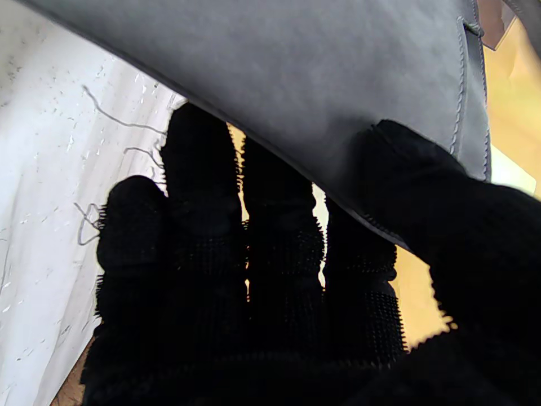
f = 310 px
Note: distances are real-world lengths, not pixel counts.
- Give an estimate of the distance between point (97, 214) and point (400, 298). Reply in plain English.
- That's roughly 0.473m.
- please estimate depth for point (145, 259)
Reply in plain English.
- The depth is 0.086m.
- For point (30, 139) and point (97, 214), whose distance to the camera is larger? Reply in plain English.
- Point (97, 214) is the farther one.
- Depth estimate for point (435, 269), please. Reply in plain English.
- About 0.063m.
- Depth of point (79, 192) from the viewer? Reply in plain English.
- The depth is 0.252m.
